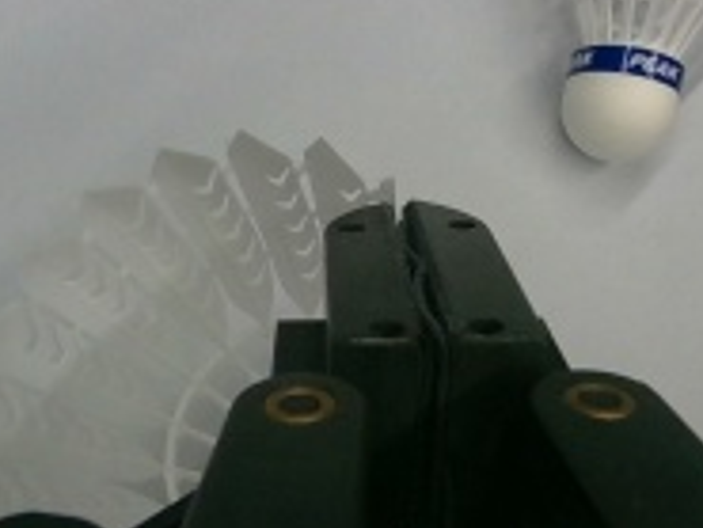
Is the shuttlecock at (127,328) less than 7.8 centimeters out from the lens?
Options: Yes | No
No
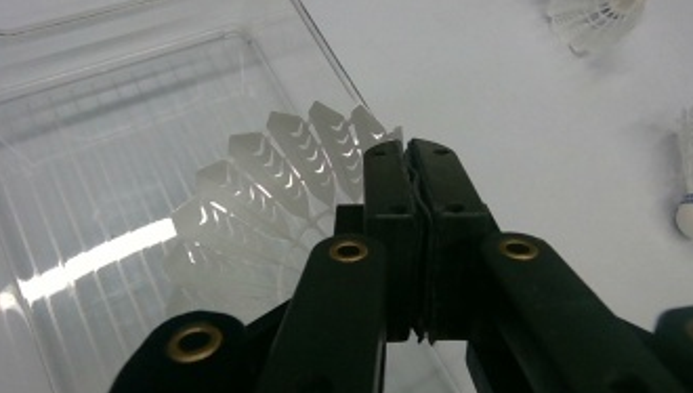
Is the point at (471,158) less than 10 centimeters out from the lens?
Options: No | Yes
No
